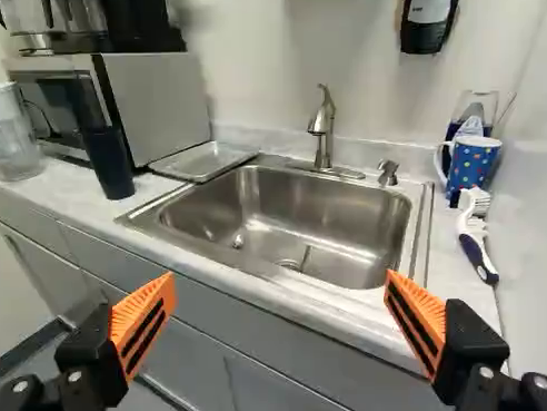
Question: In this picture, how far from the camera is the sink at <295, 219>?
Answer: 84.7 cm.

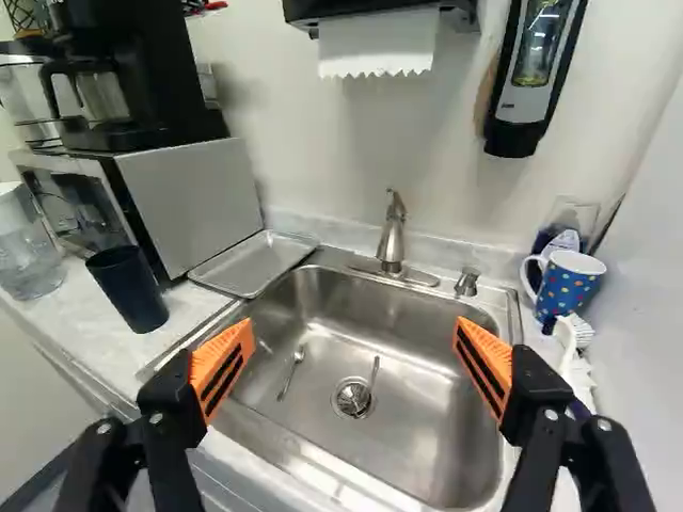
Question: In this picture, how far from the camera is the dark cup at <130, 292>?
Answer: 45.6 cm.

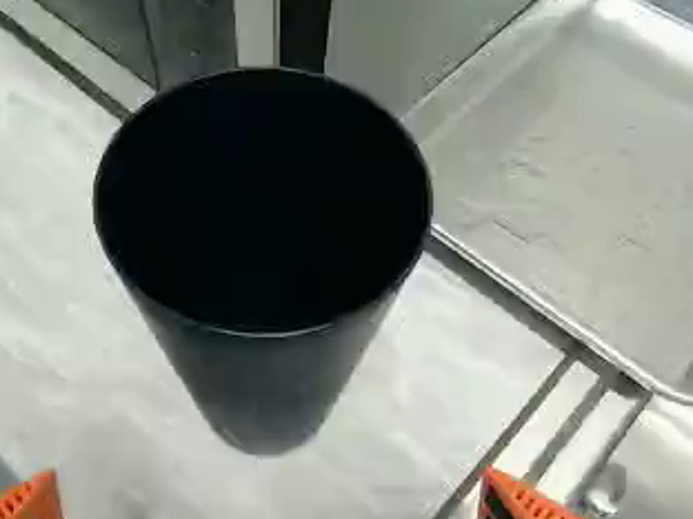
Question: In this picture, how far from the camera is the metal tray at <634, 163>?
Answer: 38.8 cm.

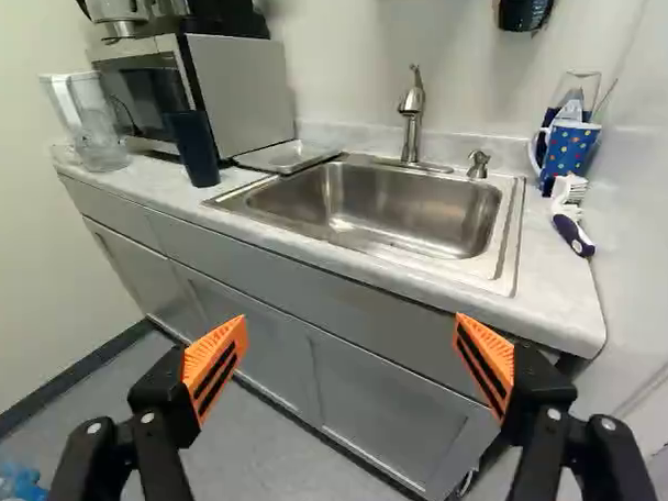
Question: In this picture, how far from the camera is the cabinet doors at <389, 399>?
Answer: 52.0 cm.

